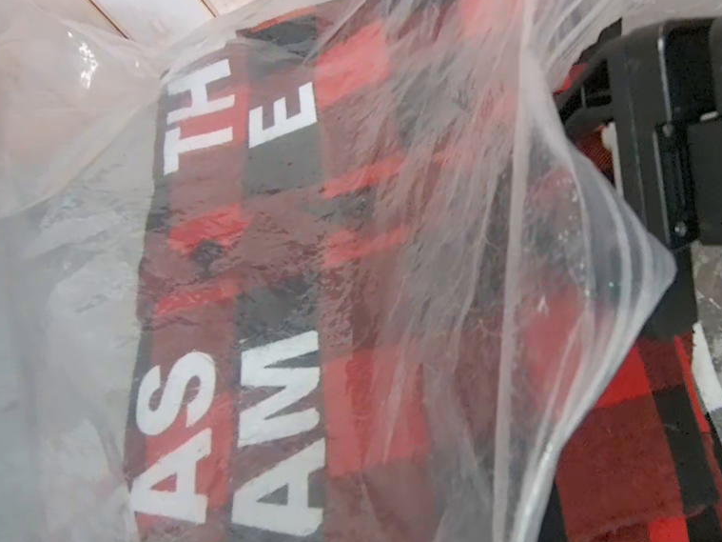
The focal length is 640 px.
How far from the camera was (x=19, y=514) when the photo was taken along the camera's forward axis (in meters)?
0.421

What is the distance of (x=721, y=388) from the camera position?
25.9 centimetres

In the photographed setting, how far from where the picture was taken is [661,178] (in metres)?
0.128

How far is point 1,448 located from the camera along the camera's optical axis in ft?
1.475

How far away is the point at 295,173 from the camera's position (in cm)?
23.5

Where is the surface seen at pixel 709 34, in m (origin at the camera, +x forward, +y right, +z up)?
(0.120, 0.072, 0.046)

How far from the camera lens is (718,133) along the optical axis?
0.396 feet

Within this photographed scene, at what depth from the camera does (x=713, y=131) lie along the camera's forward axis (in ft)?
0.400

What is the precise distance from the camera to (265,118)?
26.5 centimetres

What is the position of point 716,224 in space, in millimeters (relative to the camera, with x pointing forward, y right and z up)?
(125, 77, 9)

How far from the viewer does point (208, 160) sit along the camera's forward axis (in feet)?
0.894
